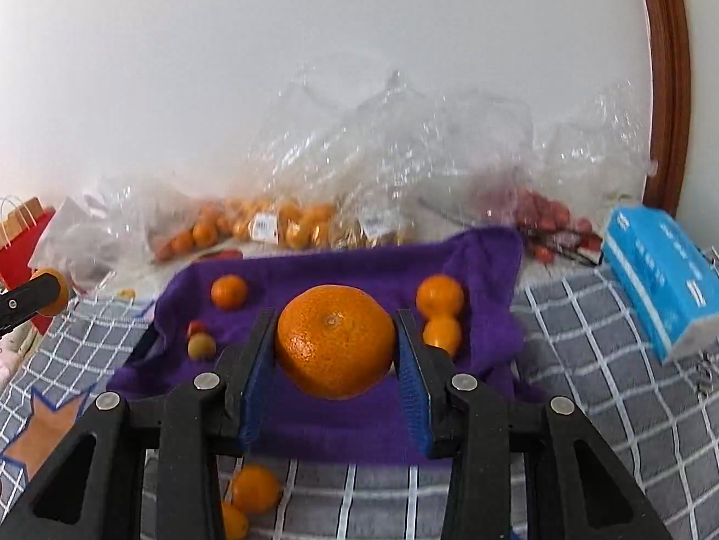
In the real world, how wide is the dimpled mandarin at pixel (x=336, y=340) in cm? 3.8 cm
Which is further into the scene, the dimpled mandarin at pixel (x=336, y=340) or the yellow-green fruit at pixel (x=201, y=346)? the yellow-green fruit
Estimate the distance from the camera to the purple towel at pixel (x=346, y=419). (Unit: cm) 22.4 cm
